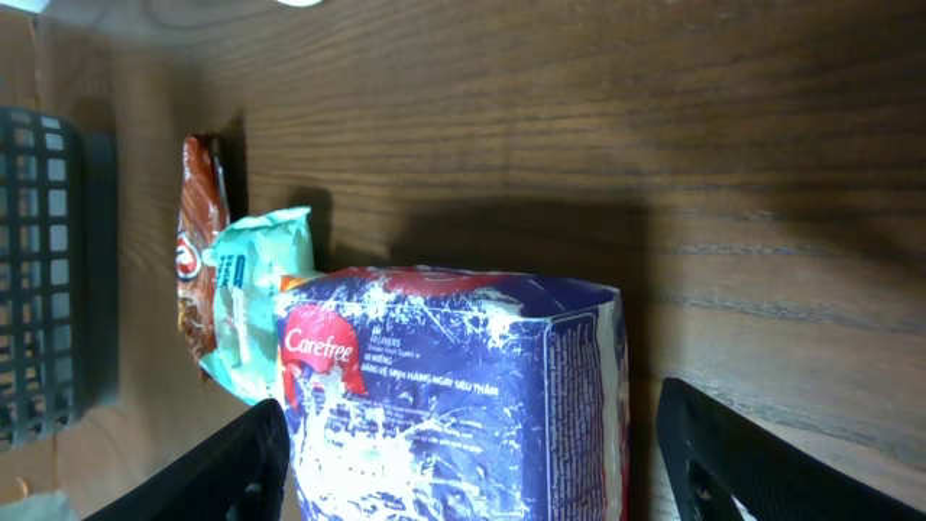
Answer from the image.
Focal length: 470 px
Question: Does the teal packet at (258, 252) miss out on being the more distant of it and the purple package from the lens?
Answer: no

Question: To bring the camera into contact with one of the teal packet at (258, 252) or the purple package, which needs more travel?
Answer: the teal packet

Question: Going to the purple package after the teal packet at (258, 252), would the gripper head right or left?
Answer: right

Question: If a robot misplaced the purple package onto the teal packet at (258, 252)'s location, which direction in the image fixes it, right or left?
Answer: right

